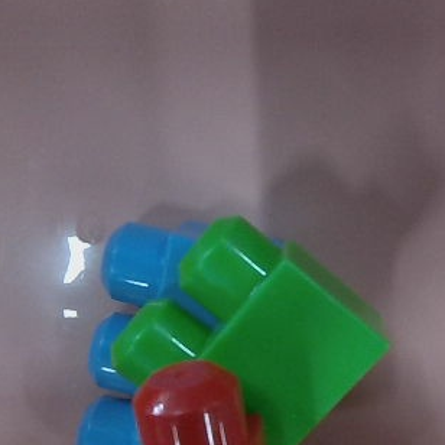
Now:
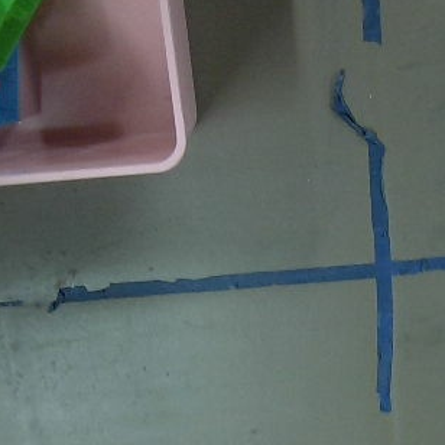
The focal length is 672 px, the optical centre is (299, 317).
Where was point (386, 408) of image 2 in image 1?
out of view
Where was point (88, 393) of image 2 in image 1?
out of view
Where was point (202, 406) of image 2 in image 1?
out of view
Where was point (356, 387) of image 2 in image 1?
out of view
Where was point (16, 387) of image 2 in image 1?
out of view
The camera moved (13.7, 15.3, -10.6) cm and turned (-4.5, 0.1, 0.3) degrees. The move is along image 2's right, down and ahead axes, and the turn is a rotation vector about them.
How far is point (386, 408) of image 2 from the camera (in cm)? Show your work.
Same point in image 1: out of view, so can't triangulate
Depth by eye ≈ 46.0 cm
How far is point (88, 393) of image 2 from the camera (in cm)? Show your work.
Same point in image 1: out of view, so can't triangulate
Depth by eye ≈ 45.7 cm
